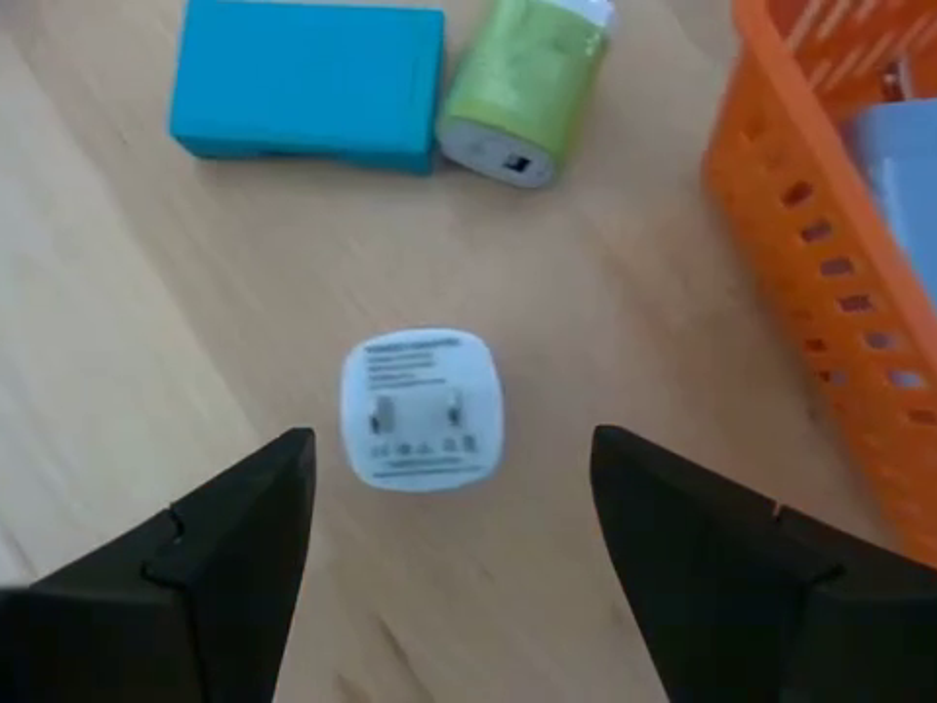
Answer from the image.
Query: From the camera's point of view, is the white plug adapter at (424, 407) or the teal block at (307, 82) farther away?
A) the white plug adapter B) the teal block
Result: B)
